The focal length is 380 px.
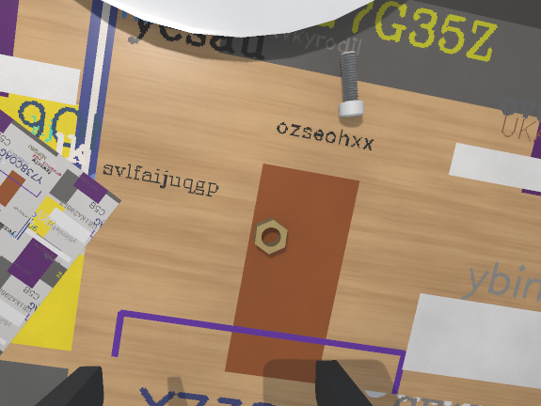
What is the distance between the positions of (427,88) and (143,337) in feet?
0.67

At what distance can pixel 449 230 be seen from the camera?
22.0 cm

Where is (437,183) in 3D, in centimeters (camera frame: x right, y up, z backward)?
(9.1, 1.1, -21.6)

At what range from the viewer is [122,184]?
195 millimetres

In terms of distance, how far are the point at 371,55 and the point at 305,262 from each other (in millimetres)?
116

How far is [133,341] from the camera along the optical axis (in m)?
0.21

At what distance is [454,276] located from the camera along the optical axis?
225 millimetres

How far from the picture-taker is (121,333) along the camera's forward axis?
0.21 meters

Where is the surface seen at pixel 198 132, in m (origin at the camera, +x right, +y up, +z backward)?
(-0.038, 0.037, -0.196)

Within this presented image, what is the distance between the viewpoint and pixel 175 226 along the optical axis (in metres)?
0.20

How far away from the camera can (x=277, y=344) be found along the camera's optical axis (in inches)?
8.56

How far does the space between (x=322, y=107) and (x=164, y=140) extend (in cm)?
8.5

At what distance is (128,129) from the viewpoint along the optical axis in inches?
7.53

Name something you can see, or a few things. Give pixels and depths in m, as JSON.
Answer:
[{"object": "bolt", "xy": [350, 87], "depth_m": 0.194}, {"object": "nut", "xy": [277, 242], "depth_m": 0.203}]
